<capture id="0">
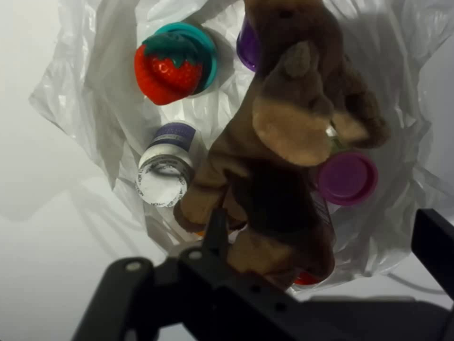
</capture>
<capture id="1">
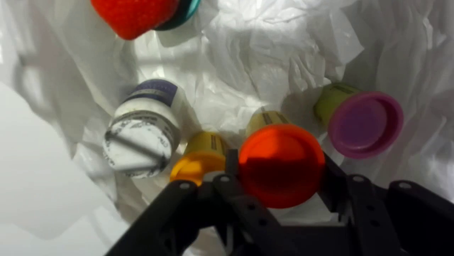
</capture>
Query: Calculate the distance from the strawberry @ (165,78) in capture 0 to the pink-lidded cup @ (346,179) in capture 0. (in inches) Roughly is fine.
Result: 7 inches.
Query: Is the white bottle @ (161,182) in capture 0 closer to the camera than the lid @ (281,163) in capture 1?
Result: No.
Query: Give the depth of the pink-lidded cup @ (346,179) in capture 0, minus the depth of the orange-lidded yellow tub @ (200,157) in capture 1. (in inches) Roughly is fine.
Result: 4 inches.
